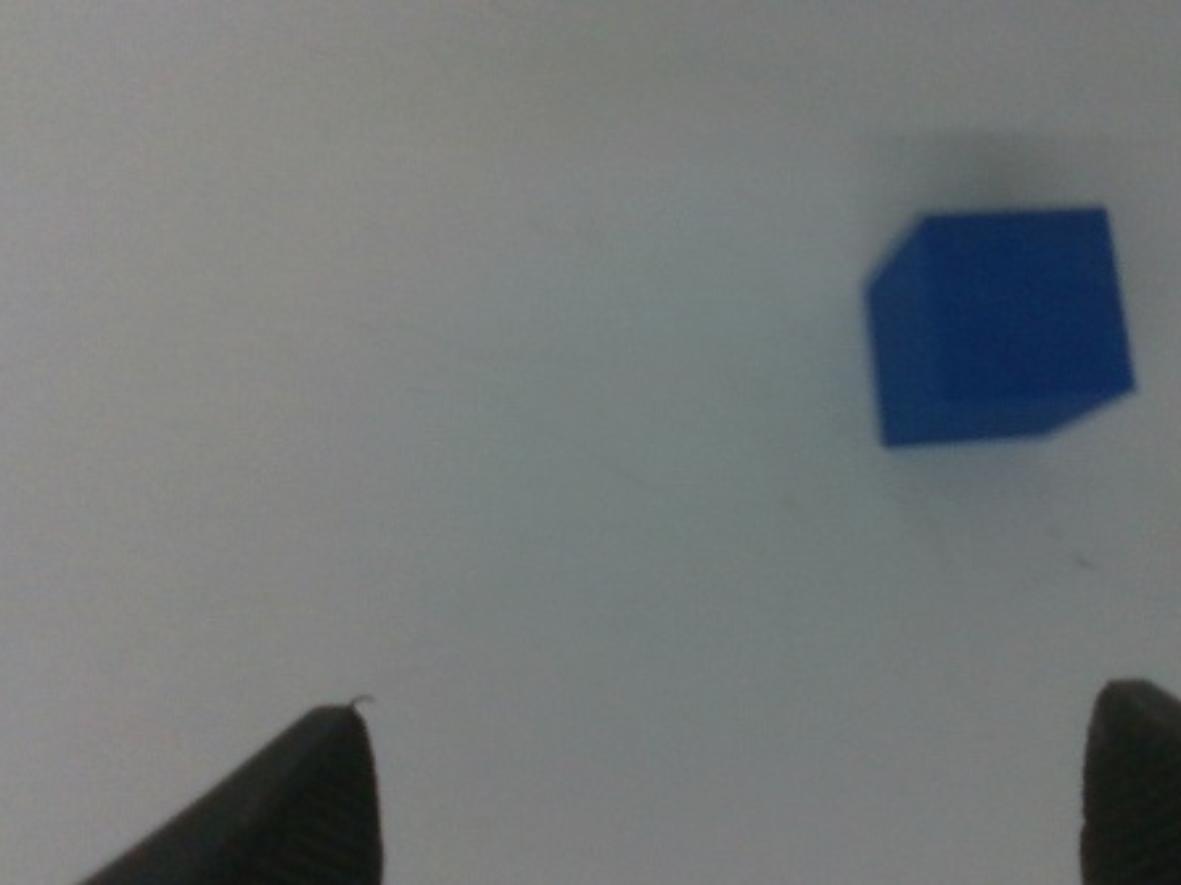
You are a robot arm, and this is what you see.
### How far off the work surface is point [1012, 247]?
Its height is 5.1 centimeters.

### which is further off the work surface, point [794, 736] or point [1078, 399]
Point [1078, 399] is higher.

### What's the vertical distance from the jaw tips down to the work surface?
I'd estimate 20.4 centimeters.

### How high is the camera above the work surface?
The camera is at 32.6 centimeters.

